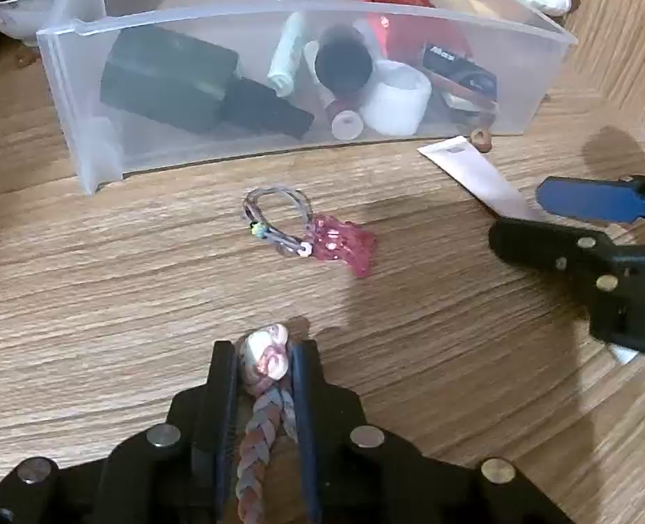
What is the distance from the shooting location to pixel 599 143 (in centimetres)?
26.3

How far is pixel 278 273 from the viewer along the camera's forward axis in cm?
15.4

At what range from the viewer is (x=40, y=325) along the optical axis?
0.124 meters

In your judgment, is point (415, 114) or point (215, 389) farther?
point (415, 114)

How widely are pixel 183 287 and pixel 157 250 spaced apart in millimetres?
20

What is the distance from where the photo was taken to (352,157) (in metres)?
0.200

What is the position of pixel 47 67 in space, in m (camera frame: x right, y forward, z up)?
(-0.091, 0.111, 0.066)

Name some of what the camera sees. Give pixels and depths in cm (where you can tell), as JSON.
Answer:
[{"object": "bowl", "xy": [18, 1], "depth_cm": 18.7}, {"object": "pink charm keyring", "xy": [323, 237]}, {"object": "clear plastic bin", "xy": [539, 39]}]

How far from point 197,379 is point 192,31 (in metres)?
0.116

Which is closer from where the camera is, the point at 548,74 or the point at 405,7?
the point at 405,7

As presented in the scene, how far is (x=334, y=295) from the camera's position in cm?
15.2

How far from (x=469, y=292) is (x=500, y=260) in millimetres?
26

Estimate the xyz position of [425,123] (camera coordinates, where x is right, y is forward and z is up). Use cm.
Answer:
(5.4, 20.8, 7.0)

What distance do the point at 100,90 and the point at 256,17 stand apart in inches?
2.45

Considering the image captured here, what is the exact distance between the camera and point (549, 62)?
0.194 meters

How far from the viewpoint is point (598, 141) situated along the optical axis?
0.865 feet

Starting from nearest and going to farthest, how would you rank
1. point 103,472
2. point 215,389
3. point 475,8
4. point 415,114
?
point 103,472 < point 215,389 < point 415,114 < point 475,8

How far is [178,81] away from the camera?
141mm
